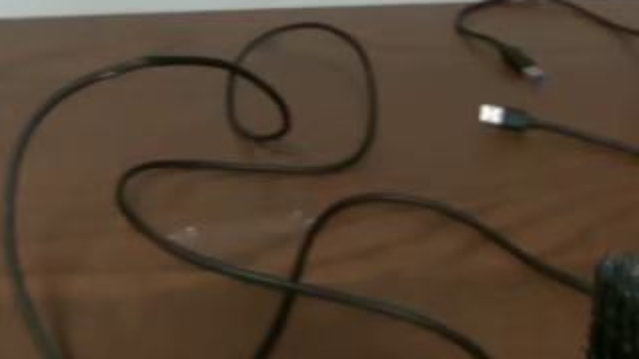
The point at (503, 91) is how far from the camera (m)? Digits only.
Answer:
0.509
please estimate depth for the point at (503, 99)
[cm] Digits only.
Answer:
50.0
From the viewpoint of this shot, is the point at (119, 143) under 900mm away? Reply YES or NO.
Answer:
YES.
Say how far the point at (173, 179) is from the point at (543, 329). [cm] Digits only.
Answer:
21.5
